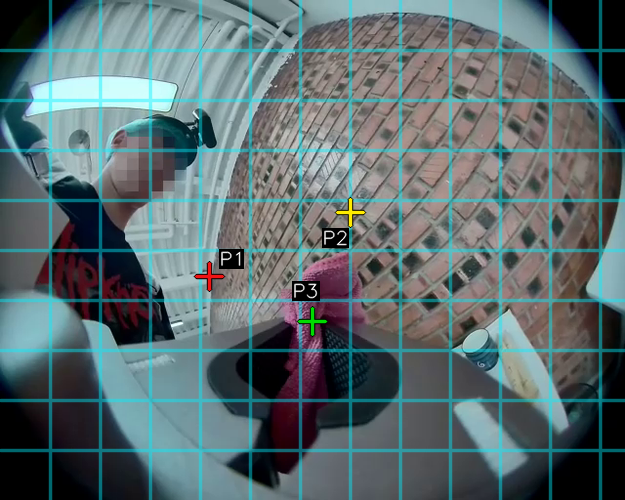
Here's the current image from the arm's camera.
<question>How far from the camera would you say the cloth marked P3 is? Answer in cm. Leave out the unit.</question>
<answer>9.4</answer>
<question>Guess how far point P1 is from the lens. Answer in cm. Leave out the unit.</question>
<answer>207.7</answer>
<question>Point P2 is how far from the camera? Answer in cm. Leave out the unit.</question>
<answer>48.8</answer>
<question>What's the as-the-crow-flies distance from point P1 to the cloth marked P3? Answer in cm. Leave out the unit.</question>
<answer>261.2</answer>
